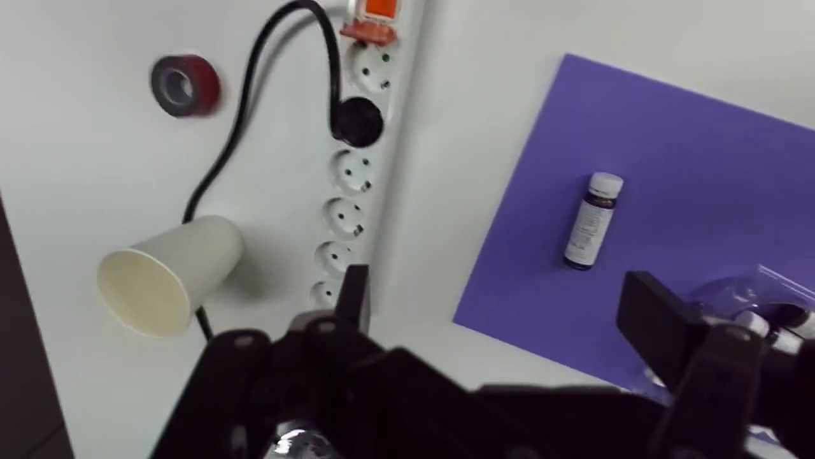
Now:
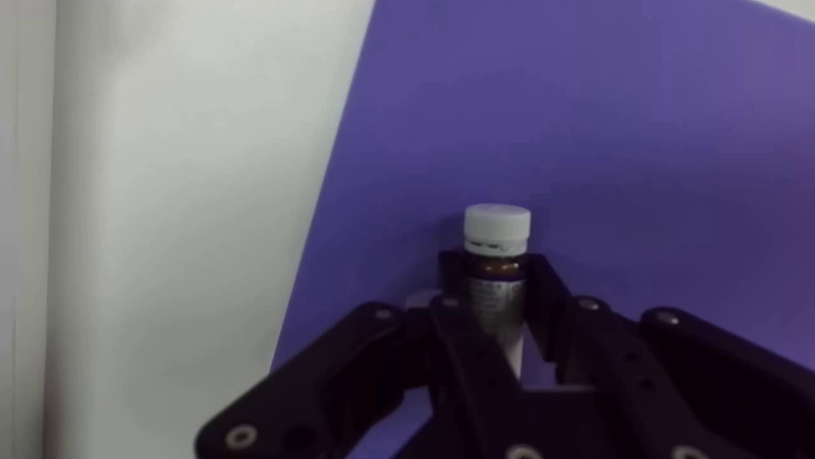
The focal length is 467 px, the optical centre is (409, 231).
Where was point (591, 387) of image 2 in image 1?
on the gripper
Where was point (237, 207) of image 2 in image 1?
[468, 189]
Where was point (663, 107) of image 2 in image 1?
[680, 150]
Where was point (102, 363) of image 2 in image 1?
[397, 256]
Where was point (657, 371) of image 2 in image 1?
on the gripper
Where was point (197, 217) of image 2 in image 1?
[449, 193]
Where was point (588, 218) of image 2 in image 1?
[639, 200]
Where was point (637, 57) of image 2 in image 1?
[667, 127]
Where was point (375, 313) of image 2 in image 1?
on the gripper
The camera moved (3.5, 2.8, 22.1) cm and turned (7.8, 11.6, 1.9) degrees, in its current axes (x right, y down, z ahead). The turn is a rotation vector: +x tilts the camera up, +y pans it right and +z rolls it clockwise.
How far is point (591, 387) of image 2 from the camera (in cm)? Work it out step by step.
Same point in image 1: it moves with the camera, so can't triangulate
Depth by eye ≈ 10.0 cm
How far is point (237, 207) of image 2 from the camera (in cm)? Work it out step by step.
Same point in image 1: (468, 189)
Lens distortion: small
With the camera's turn undone = (468, 189) rotated by (-7.8, -11.6, -1.9) degrees = (373, 253)
Parallax in x = 373 - 237 = 136 px
Pixels from centre = 373 - 409 = -36 px
Depth = (focal length · move right - pixels from centre · move ahead) / parallax = (467 · 3.5 - (-36) · 22.1) / 136 = (1634.5 - (-795.6)) / 136 = 2430.1 / 136 = 17.9 cm
